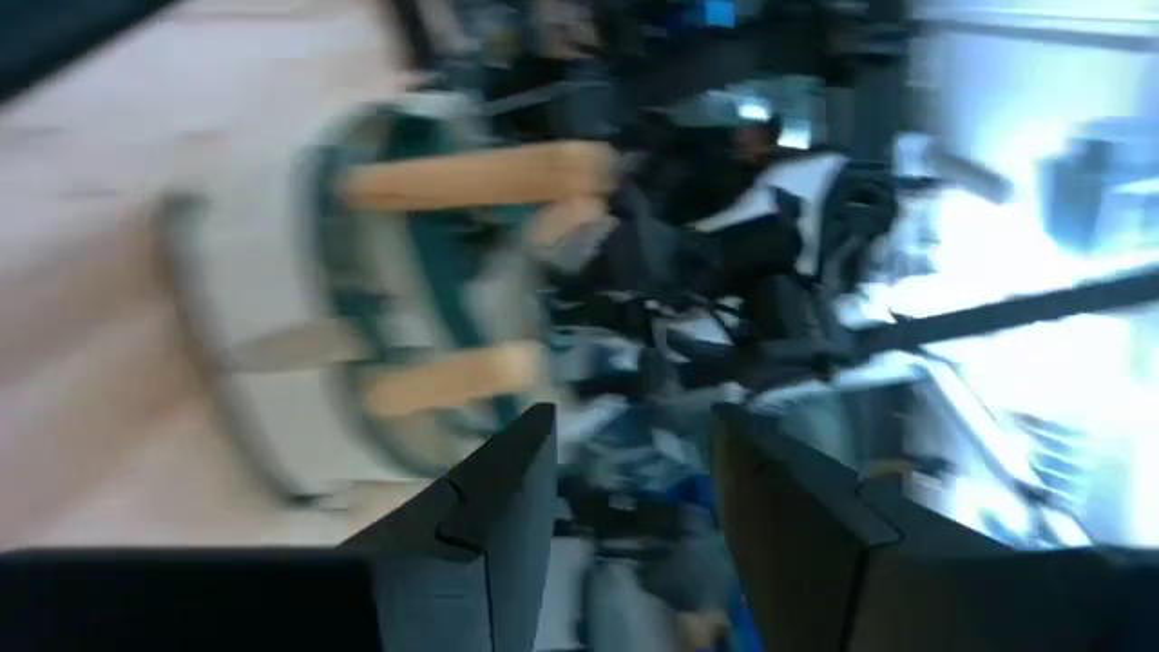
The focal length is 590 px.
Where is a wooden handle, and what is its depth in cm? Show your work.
Position in the image: (448, 183)
Opposite edges: (475, 153), (481, 205)
Size in the image = sqrt((481 - 475)^2 + (205 - 153)^2) = 52 px
True size: about 1.9 cm
Distance from the camera = focal length * true size / size in the image = 590 * 1.9 / 52 = 21.6 cm
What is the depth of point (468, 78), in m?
0.657
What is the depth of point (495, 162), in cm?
21.2
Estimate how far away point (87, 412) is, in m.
0.225
